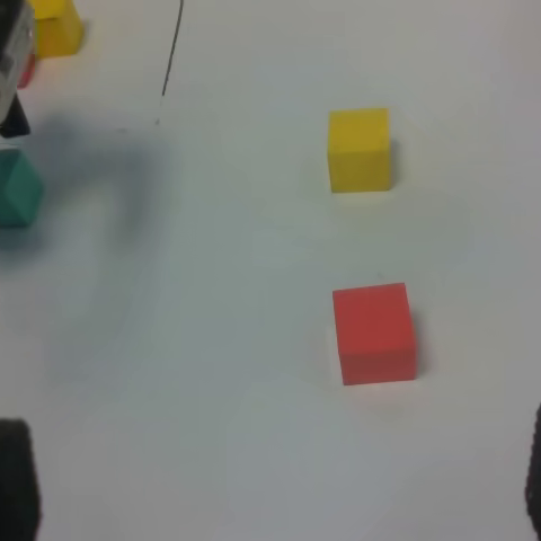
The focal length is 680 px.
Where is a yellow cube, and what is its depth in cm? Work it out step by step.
Position in the image: (360, 145)
Opposite edges: (359, 109), (359, 191)
Span in pixels = 191 - 109 = 82 px
Physical span ≈ 5.4 cm
Depth = focal length × physical span / span in pixels = 680 × 5.4 / 82 = 44.8 cm
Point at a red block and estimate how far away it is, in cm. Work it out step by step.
Position in the image: (375, 327)
Opposite edges: (370, 288), (380, 381)
Span in pixels = √((380 - 370)² + (381 - 288)²) = 94 px
Physical span ≈ 5.2 cm
Depth = focal length × physical span / span in pixels = 680 × 5.2 / 94 = 37.6 cm
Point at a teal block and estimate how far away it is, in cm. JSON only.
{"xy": [1, 177], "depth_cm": 48.5}
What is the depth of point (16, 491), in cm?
11.0
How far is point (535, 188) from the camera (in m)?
0.461
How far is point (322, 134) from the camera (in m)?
0.522
